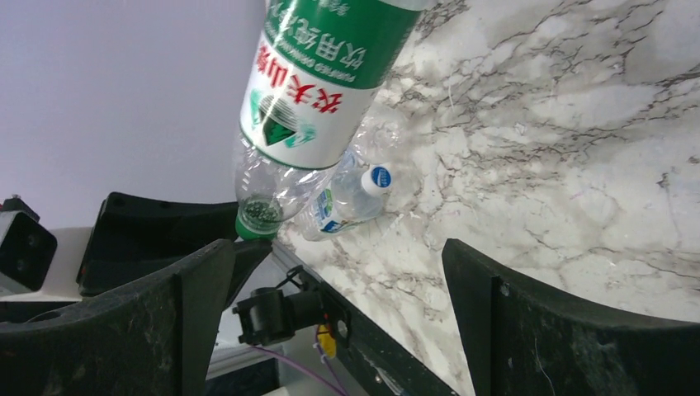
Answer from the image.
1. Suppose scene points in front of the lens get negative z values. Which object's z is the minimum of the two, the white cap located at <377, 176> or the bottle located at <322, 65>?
The white cap.
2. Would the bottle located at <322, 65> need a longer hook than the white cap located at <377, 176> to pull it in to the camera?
No.
